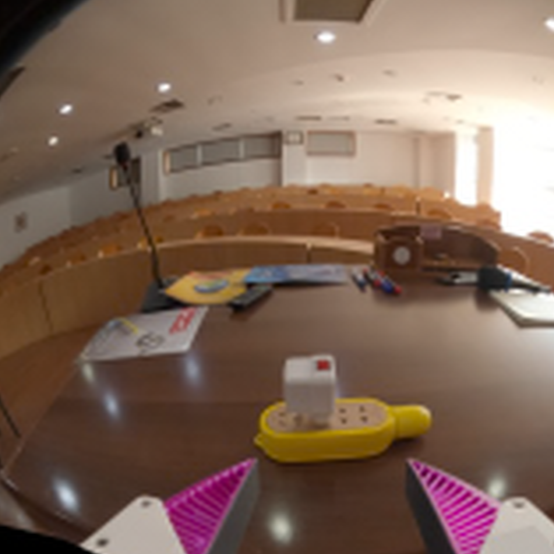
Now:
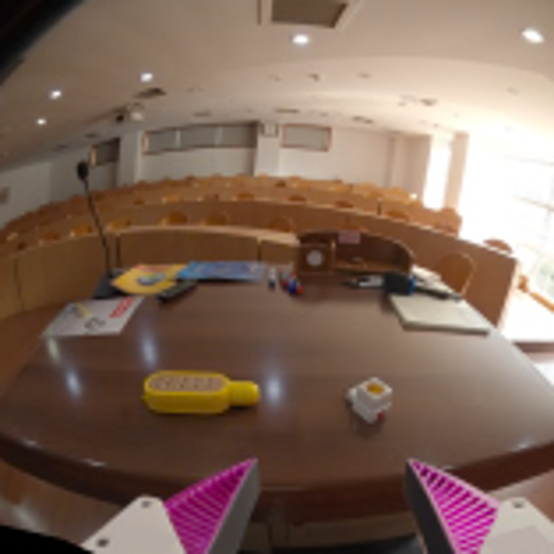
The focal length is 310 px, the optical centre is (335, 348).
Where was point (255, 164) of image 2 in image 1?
[282, 174]
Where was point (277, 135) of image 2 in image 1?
[302, 143]
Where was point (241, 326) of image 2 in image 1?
[351, 333]
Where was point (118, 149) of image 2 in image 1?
[138, 170]
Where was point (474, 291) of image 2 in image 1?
hidden
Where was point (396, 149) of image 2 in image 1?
[422, 149]
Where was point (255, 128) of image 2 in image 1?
[278, 139]
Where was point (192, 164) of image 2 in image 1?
[217, 179]
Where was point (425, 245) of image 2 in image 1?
hidden
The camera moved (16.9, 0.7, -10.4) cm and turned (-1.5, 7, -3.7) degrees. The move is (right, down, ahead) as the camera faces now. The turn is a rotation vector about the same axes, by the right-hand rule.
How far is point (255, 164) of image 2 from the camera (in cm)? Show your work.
Same point in image 1: (282, 174)
Lens distortion: too large to triangulate
Estimated depth ≈ 620.1 cm
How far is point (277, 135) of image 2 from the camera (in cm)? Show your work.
Same point in image 1: (302, 143)
Lens distortion: too large to triangulate
Estimated depth ≈ 587.6 cm
